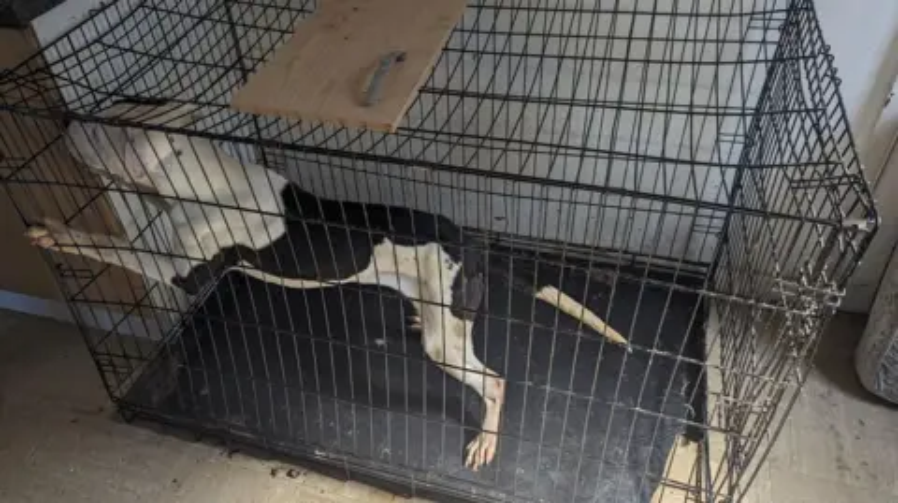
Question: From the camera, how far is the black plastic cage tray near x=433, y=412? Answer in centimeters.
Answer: In this image, the depth of the black plastic cage tray near x=433, y=412 is roughly 233.6 centimeters.

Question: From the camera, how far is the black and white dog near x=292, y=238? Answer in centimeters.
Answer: In this image, the depth of the black and white dog near x=292, y=238 is roughly 220.7 centimeters.

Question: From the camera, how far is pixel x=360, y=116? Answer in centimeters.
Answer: In this image, the depth of pixel x=360, y=116 is roughly 179.1 centimeters.

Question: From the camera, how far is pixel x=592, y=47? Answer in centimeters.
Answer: In this image, the depth of pixel x=592, y=47 is roughly 236.0 centimeters.

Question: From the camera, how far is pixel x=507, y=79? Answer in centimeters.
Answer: In this image, the depth of pixel x=507, y=79 is roughly 244.3 centimeters.

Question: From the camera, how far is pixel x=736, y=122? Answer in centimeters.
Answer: In this image, the depth of pixel x=736, y=122 is roughly 238.1 centimeters.

